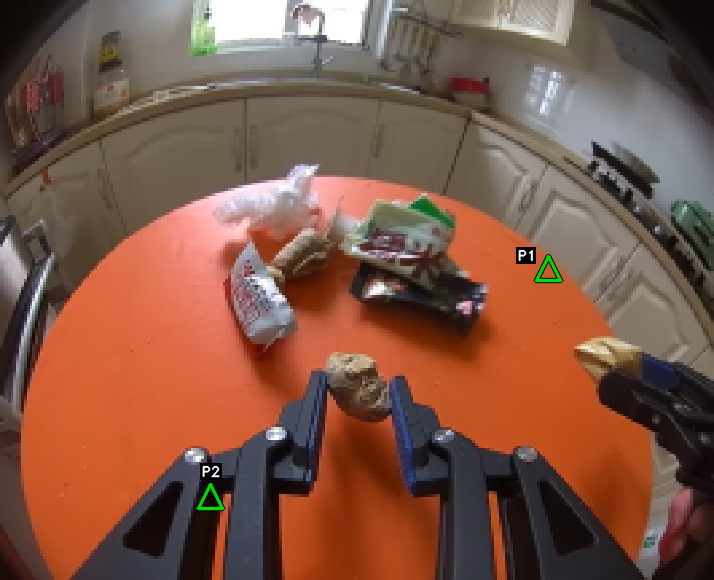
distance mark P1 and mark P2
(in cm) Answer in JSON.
{"estimate_cm": 38.2}

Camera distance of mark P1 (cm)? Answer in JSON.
{"estimate_cm": 29.8}

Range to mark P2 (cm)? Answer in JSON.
{"estimate_cm": 6.0}

